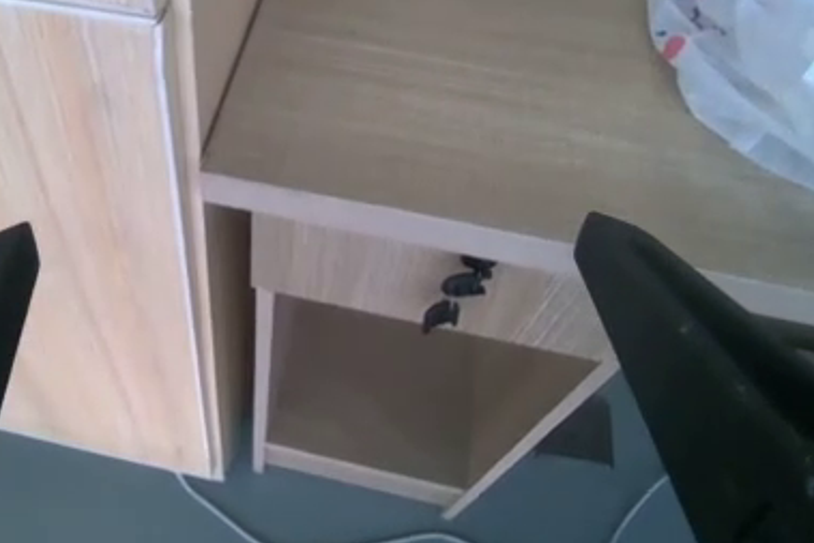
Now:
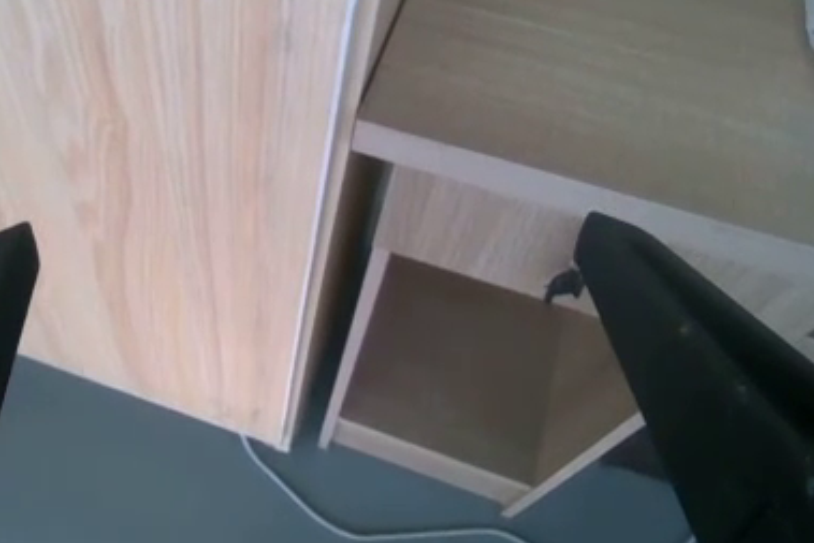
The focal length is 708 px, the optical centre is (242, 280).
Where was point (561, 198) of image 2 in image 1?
[417, 233]
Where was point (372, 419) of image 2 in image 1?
[300, 443]
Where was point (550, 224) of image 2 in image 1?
[417, 258]
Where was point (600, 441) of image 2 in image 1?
[516, 444]
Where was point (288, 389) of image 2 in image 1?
[203, 427]
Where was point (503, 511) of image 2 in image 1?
[443, 514]
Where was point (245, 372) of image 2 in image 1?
[156, 415]
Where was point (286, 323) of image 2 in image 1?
[183, 367]
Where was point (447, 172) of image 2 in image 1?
[301, 216]
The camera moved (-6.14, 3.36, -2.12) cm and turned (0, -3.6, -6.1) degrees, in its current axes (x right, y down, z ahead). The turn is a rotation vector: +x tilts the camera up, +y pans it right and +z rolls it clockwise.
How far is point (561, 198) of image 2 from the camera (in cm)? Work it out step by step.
Same point in image 1: (417, 233)
Lens distortion: small
Without the rotation = (417, 233) rotated by (0, 3.6, 6.1) degrees = (469, 254)
Parallax in x = 469 − 561 = -92 px
Pixels from centre = 469 − 242 = 227 px
Depth = (focal length × move right − pixels from centre × move ahead) ÷ parallax = (708 × (-6.14) − 227 × (-2.12)) ÷ (-92) = (-4347.12 − (-481.24)) ÷ (-92) = -3865.88 ÷ (-92) = 42.0 cm
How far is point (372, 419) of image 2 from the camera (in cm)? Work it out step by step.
Same point in image 1: (300, 443)
Lens distortion: small
Without the rotation = (300, 443) rotated by (0, 3.6, 6.1) degrees = (327, 452)
Parallax in x = 327 − 372 = -45 px
Pixels from centre = 327 − 242 = 85 px
Depth = (focal length × move right − pixels from centre × move ahead) ÷ parallax = (708 × (-6.14) − 85 × (-2.12)) ÷ (-45) = (-4347.12 − (-180.2)) ÷ (-45) = -4166.92 ÷ (-45) = 92.6 cm
